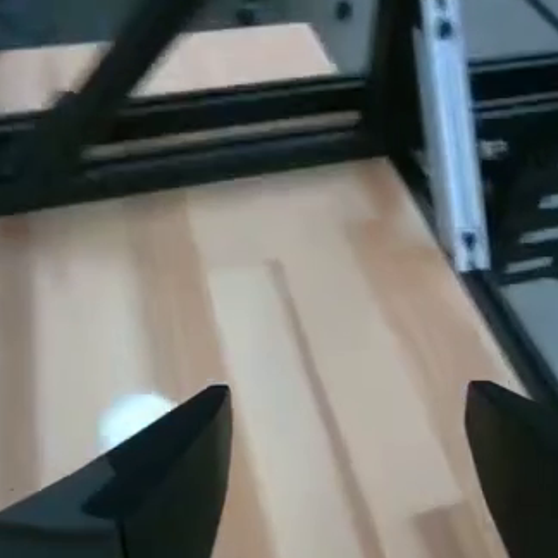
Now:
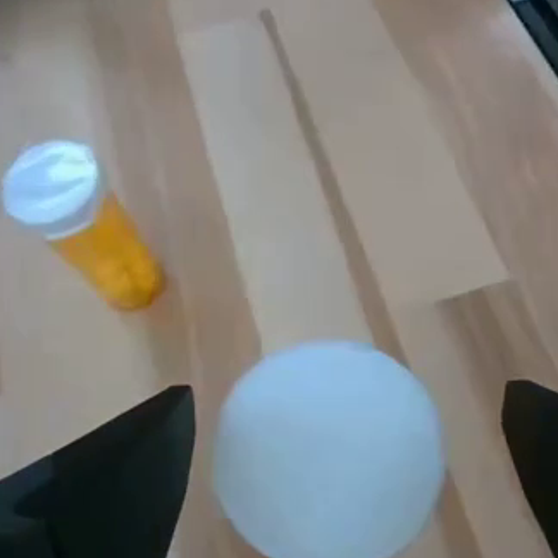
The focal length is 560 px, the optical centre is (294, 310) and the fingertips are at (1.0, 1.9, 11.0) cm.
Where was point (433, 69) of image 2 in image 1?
[401, 322]
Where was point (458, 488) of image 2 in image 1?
out of view
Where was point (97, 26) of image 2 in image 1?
[138, 257]
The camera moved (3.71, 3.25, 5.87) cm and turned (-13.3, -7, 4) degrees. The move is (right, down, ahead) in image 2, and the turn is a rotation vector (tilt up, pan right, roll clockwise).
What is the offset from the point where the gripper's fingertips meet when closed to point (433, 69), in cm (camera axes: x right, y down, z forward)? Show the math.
Match in image 1: (401, 322)
Lens distortion: small
Without the rotation = (401, 322) rotated by (13.3, 7, -4) degrees = (474, 178)
Shift in y = 178 - 69 = 109 px
Pixels from centre = 178 - 310 = -132 px
Depth = (focal length * move down - pixels from centre * move ahead) / shift = (560 * 3.25 - (-132) * 5.87) / 109 = (1820 - (-774.84)) / 109 = 2594.84 / 109 = 23.8 cm
Right of the camera = (x - centre x) * depth / focal length = (433 - 294) * 23.8 / 560 = 5.9 cm
Down from the camera = (y - centre y) * depth / focal length = (69 - 310) * 23.8 / 560 = -10.2 cm
From the fingertips = (right, down, depth) - fingertips = (5.9, -10.2, 23.8) - (1.0, 1.9, 11.0) = (4.9, -12.1, 12.8) cm
If I closed now, would that point be between the fingertips? no
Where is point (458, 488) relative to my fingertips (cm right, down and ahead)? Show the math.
Match in image 1: out of view, so can't triangulate
Depth by eye ≈ 16.4 cm
Right of the camera = (x - centre x) * depth / focal length = (458 - 294) * 16.4 / 560 = 4.8 cm
Down from the camera = (y - centre y) * depth / focal length = (488 - 310) * 16.4 / 560 = 5.2 cm
From the fingertips = (right, down, depth) - fingertips = (4.8, 5.2, 16.4) - (1.0, 1.9, 11.0) = (3.8, 3.3, 5.4) cm
If I closed now, would that point be between the fingertips? no
